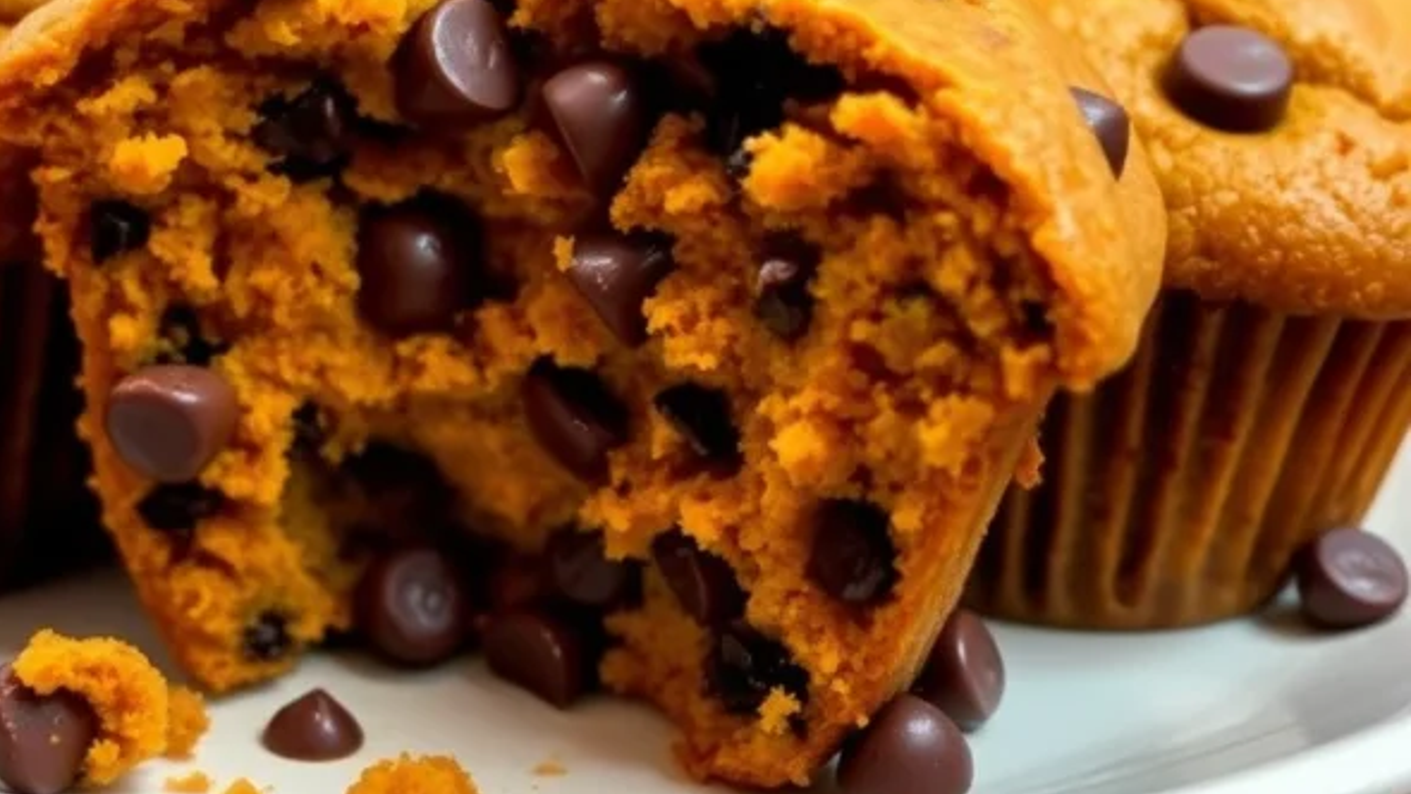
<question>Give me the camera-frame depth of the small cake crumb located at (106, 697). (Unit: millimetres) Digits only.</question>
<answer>228</answer>
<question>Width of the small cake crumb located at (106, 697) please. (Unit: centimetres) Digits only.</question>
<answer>1.1</answer>
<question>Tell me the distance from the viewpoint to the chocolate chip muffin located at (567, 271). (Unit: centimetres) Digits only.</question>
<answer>23.5</answer>
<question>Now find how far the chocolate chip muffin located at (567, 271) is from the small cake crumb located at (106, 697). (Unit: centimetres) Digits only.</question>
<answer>4.1</answer>
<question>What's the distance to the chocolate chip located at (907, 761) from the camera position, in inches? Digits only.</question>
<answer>8.9</answer>
